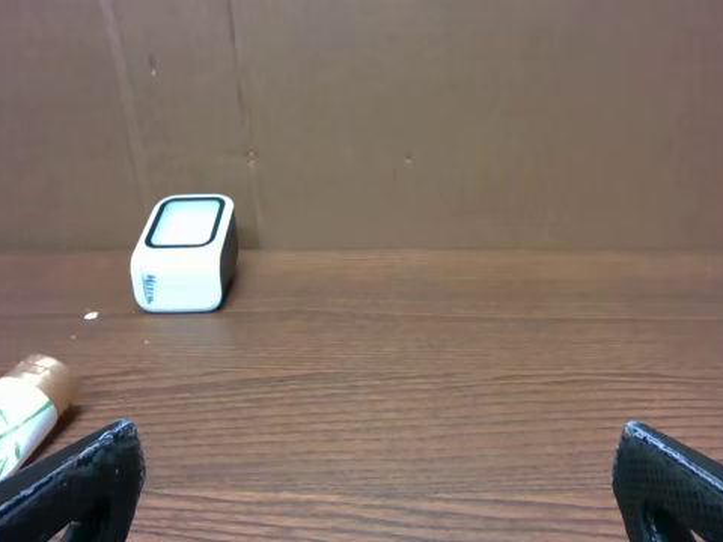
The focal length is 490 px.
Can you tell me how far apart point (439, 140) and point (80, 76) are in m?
0.430

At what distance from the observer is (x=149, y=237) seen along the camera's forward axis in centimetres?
51.4

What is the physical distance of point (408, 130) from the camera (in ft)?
1.908

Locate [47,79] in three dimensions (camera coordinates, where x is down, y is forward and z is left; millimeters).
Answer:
(-227, 583, 371)

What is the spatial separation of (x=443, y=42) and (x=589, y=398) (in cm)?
39.9

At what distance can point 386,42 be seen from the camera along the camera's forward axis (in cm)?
54.2

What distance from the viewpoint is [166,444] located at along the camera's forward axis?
34.2 cm

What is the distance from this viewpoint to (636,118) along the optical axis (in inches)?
21.97

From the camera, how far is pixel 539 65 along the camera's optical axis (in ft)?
1.771

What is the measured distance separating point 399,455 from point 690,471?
273 mm

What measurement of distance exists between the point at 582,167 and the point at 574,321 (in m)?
0.220

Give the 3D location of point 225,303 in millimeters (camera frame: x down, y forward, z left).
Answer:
(35, 525, 144)

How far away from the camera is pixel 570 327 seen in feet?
1.512

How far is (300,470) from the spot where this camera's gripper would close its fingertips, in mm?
247

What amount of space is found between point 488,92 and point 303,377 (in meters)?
0.383

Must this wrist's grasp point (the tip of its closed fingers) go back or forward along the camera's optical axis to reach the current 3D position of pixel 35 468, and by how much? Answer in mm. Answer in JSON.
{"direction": "back", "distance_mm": 22}

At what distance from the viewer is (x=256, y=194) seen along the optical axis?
63.0 cm

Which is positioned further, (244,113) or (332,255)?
(332,255)

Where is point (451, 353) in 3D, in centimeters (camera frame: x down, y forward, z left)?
(7.2, 42.9, -7.9)

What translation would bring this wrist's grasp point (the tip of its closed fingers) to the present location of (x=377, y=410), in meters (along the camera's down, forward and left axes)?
(0.070, 0.273, -0.010)

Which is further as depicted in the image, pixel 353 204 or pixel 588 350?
pixel 353 204

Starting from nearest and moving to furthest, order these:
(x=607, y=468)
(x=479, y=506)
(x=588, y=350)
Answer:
(x=479, y=506), (x=607, y=468), (x=588, y=350)

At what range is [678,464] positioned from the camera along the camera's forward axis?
74 mm

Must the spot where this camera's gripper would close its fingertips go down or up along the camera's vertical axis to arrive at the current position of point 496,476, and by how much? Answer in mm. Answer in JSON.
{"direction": "down", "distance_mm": 96}

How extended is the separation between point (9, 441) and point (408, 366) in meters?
0.281

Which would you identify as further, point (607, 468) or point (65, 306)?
point (65, 306)

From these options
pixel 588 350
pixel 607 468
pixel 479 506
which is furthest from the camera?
pixel 588 350
